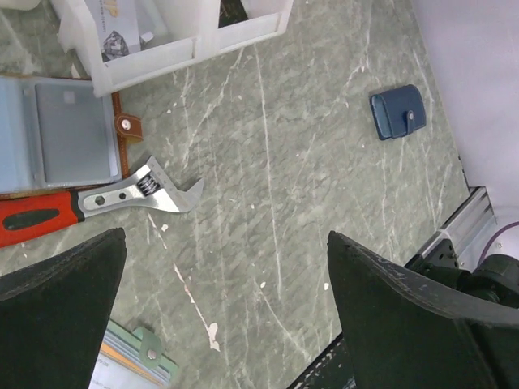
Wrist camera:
(1) Nudging the brown-edged holder at pixel (10, 134) so it sits nearer the image's vertical centre line means moving it which way, right or left?
Solution: right
(2) If arms enter from the left and right edges of the photo and the nearer arm always does the grasp, should the right arm take the red-handled wrench at pixel (18, 223)?
Solution: no
